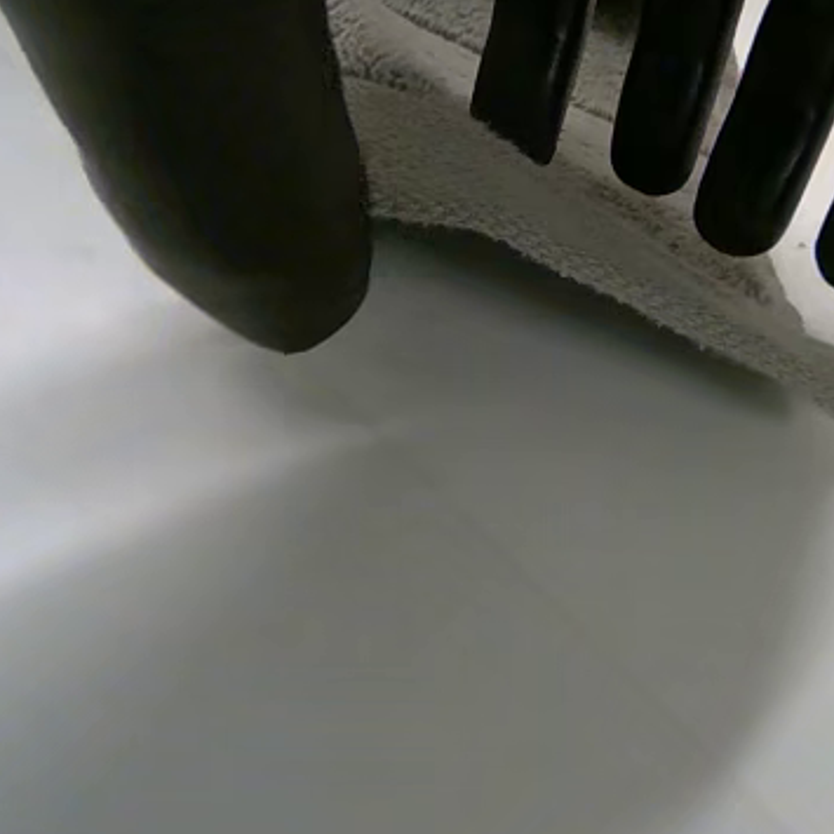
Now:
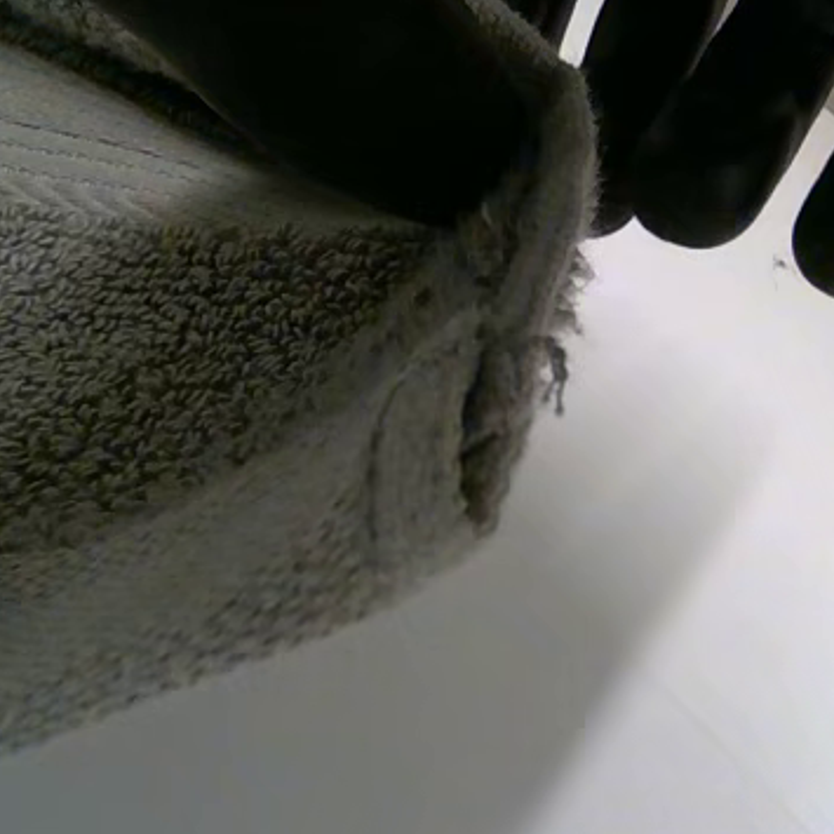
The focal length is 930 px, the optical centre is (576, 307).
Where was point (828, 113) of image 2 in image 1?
out of view
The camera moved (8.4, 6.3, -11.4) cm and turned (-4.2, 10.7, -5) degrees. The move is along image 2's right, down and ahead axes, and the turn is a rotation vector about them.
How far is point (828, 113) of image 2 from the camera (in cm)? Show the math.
In image 1: out of view, so can't triangulate
Estimated depth ≈ 65.1 cm
